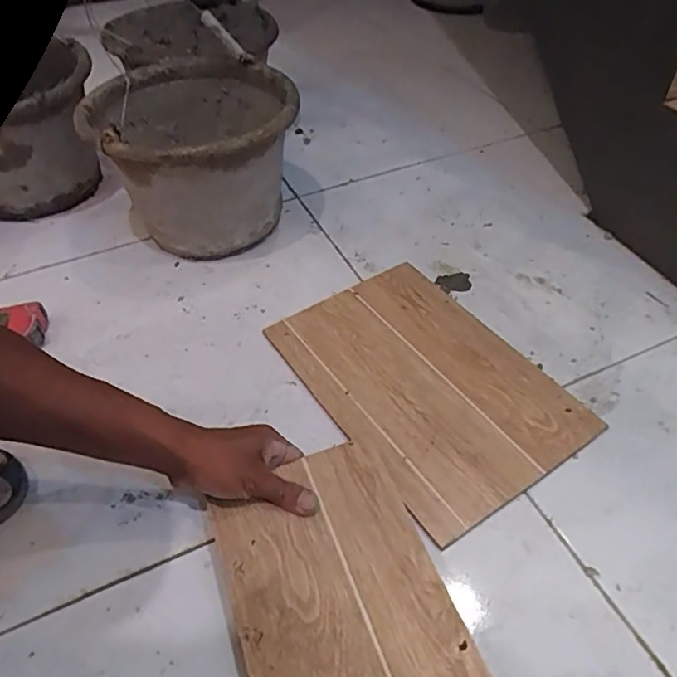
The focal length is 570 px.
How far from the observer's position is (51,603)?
49.4cm

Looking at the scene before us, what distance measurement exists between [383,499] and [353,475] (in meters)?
0.037

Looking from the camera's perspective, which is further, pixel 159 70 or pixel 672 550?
pixel 159 70

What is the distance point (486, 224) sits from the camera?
0.849 metres

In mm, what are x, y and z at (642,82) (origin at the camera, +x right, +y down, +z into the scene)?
(410, -345, 763)

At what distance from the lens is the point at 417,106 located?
1201 mm

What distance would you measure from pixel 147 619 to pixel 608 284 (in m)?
0.671

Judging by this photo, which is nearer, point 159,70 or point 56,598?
point 56,598

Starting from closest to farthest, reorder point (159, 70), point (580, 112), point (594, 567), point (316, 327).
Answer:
point (594, 567), point (316, 327), point (159, 70), point (580, 112)

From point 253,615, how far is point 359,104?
1.021 meters

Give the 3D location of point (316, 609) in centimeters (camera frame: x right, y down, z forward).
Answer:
(-1.8, 21.7, 45.4)

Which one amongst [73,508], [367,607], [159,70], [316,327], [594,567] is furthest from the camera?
[159,70]

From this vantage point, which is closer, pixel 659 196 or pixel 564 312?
pixel 564 312

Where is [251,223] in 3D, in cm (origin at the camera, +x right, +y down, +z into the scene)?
(-12.1, -16.0, 78.8)

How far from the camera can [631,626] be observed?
1.536 ft

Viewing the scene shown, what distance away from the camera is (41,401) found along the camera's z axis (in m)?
0.464

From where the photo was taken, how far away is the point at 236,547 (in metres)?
0.491

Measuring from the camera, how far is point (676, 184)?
2.777 ft

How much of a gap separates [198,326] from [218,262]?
120 mm

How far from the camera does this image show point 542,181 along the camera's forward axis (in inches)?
37.43

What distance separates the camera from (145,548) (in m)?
0.524

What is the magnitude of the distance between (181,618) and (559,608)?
32.0 cm

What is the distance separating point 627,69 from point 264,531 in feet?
2.479
